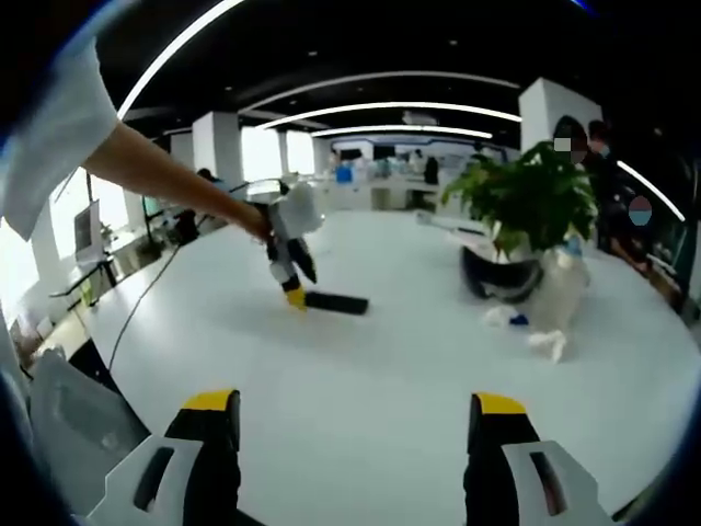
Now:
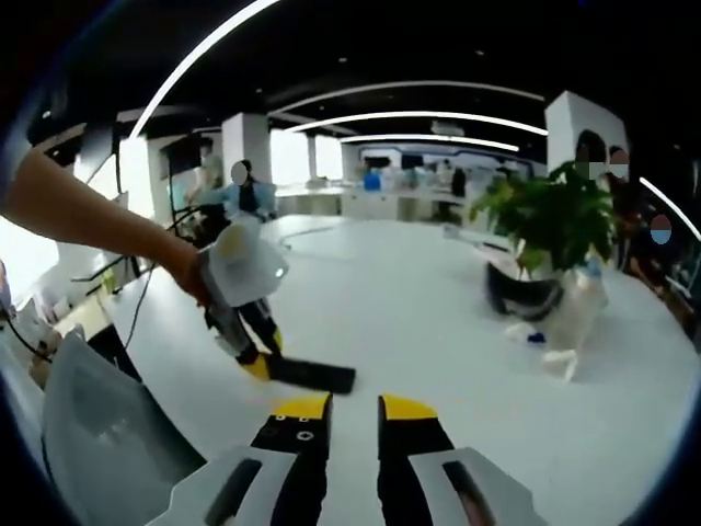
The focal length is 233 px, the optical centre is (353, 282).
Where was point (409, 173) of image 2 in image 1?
[381, 164]
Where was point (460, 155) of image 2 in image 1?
[432, 143]
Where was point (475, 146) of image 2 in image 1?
[448, 134]
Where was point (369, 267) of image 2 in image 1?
[342, 259]
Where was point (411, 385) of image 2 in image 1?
[391, 376]
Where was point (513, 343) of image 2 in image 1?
[495, 327]
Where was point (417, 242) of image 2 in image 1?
[391, 231]
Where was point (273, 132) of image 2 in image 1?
[244, 129]
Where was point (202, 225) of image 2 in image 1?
[175, 228]
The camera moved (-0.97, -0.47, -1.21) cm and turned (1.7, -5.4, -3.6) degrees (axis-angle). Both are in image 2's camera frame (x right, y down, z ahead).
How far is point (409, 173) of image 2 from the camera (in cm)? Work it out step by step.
In image 1: (381, 164)
Lens distortion: too large to triangulate
Depth by eye ≈ 346.6 cm
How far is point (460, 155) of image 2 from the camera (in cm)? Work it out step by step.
In image 1: (432, 143)
Lens distortion: too large to triangulate
Depth by eye ≈ 361.9 cm
